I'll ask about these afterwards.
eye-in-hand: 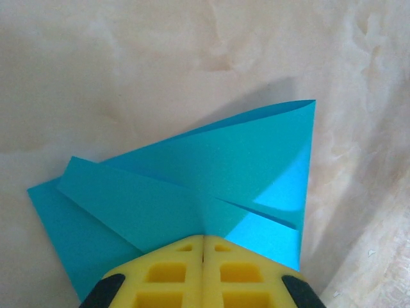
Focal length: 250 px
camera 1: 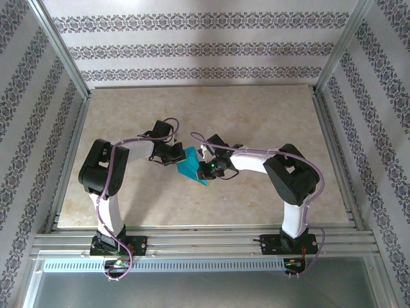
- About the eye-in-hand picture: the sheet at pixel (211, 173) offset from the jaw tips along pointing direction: 0.6cm
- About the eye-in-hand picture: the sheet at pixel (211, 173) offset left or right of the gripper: Right by 0.3cm
